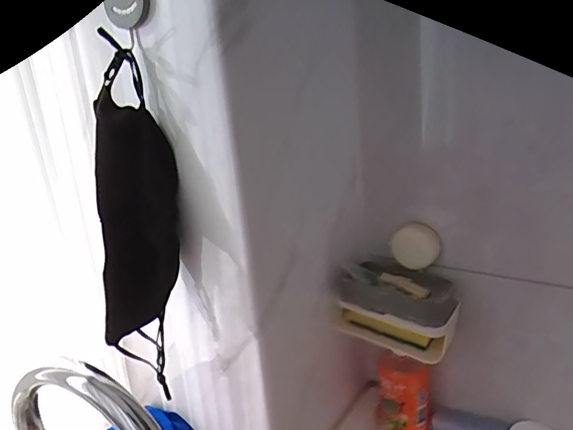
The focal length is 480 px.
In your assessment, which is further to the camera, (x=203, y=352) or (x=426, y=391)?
(x=426, y=391)

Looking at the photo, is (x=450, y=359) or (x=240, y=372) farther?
(x=450, y=359)

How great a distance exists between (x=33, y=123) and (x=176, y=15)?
0.208 m

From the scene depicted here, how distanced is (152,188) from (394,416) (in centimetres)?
44.4

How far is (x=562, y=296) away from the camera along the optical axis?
1.693 feet

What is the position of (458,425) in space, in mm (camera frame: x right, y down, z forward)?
(229, 279, 631)

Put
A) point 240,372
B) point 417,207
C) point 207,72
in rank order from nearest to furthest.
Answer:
point 207,72
point 240,372
point 417,207

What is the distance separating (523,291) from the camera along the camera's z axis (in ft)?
1.772

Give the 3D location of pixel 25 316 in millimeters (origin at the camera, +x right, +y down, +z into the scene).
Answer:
(-298, 116, 543)

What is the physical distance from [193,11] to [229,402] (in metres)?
0.419

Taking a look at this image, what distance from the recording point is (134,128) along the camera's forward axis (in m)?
0.458

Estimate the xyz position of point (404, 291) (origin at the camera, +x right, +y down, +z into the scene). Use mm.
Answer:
(151, 97, 608)

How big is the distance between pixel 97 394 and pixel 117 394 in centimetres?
1.4

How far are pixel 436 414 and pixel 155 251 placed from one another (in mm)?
448

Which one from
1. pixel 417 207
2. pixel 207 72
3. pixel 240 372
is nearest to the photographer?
pixel 207 72

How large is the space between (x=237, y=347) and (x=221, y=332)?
0.026 metres

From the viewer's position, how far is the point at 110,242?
0.454m

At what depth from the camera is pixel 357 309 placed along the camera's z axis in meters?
0.583

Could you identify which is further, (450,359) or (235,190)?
(450,359)

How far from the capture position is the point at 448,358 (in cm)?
61.3

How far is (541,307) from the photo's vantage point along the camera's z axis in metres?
0.530

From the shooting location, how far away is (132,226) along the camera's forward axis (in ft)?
1.508

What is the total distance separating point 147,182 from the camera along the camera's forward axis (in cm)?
46.5
